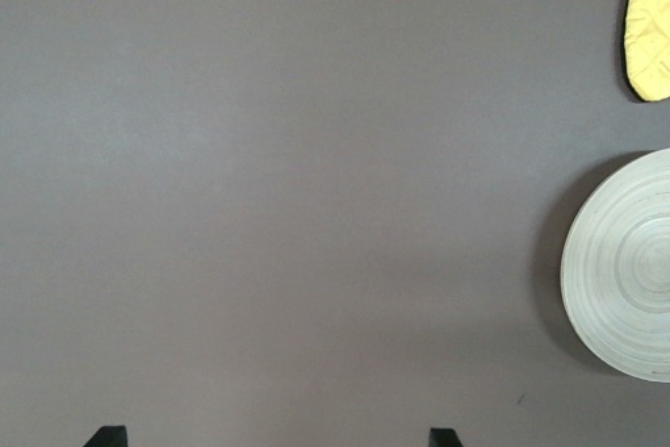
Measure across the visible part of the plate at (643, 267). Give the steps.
Physical span ≈ 28.5 cm
Edge pixels: (643, 157), (643, 377)
Span in pixels = 377 − 157 = 220 px
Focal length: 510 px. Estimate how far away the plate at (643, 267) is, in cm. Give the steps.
Distance from the camera = focal length × physical span ÷ span in pixels = 510 × 28.5 ÷ 220 = 66.1 cm
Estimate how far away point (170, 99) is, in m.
0.62
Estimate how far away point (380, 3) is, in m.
0.61
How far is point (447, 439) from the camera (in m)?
0.14
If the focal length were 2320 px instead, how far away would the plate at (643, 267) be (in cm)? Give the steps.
Distance from the camera = focal length × physical span ÷ span in pixels = 2320 × 28.5 ÷ 220 = 300.5 cm
